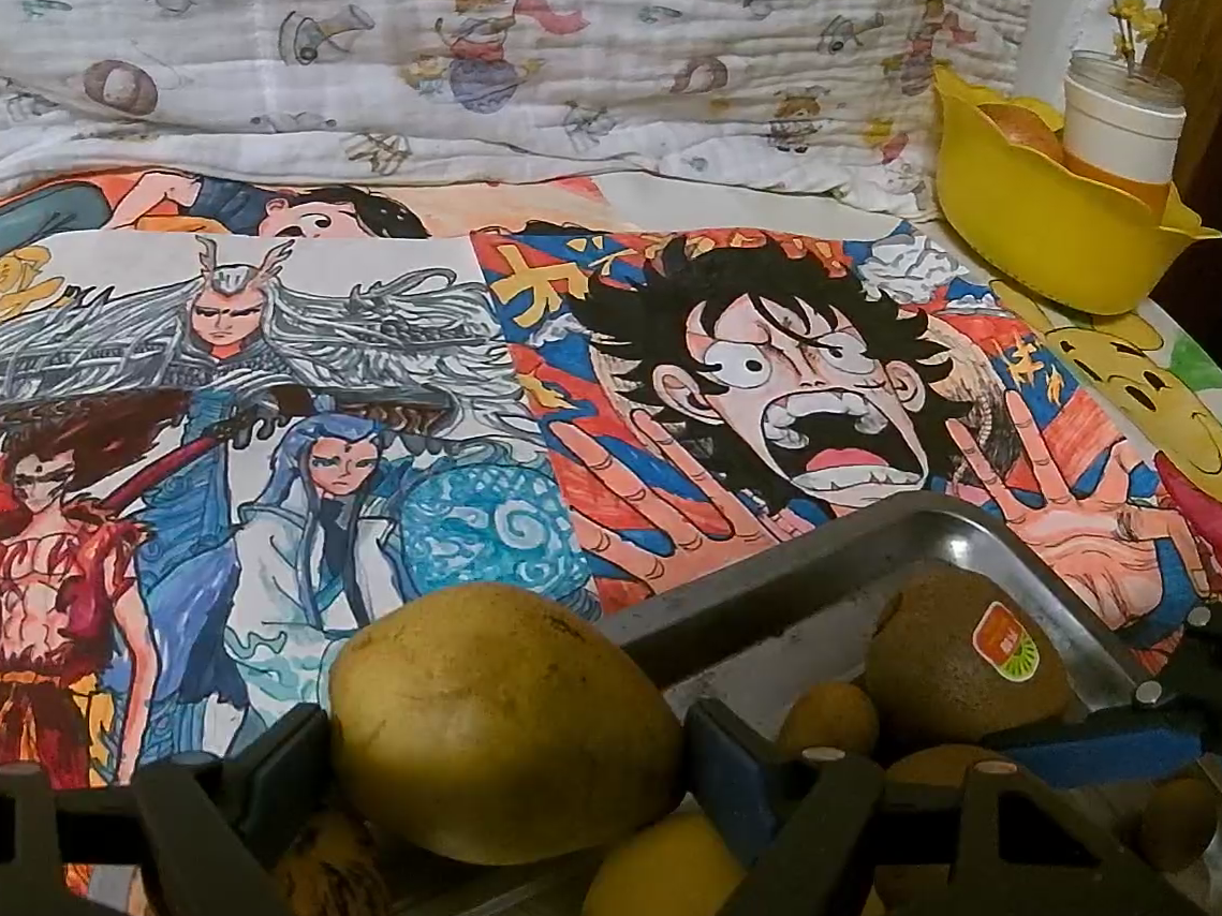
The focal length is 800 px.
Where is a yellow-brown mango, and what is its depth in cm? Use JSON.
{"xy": [501, 729], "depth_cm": 13.0}
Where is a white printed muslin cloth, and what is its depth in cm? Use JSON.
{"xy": [286, 0], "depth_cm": 30.6}
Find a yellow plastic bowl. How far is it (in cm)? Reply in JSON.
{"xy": [1038, 236], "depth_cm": 38.0}
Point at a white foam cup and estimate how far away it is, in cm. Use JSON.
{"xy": [1123, 118], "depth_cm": 31.1}
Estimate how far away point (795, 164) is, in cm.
45.6
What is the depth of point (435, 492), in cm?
24.5
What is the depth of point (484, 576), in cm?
23.0
